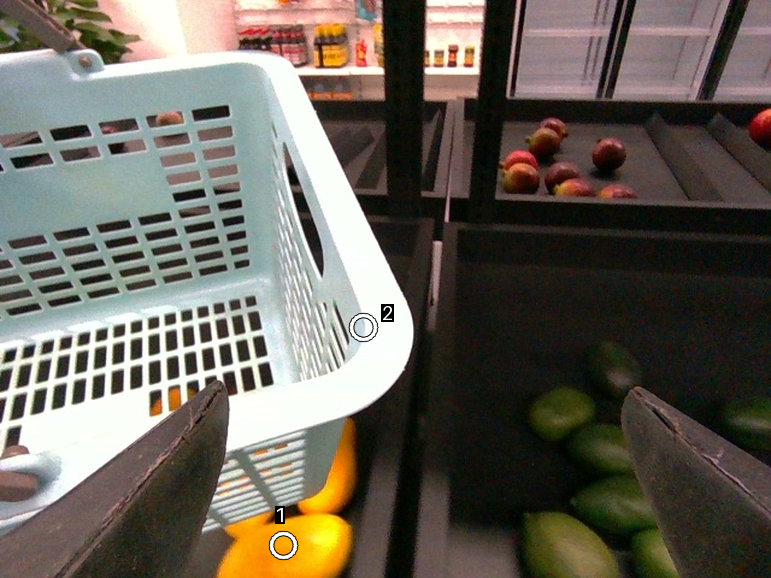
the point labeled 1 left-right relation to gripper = left
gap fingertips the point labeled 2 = 7.9 centimetres
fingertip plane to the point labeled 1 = 13.2 centimetres
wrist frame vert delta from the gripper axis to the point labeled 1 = 26.2 centimetres down
